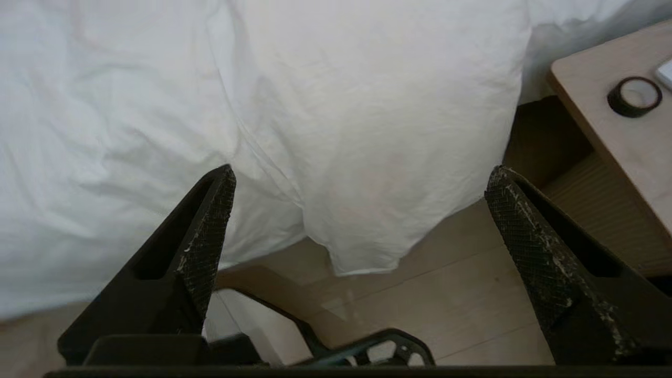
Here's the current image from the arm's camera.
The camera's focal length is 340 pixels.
### Tell me which of the spot at (415, 37) and the bedside table is more distant from the lens.
Farther: the bedside table

### Point to the black tape roll, then give the depth in inches.
(634, 97), 18 inches

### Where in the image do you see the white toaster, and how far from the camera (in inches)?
The camera can't see the white toaster from here.

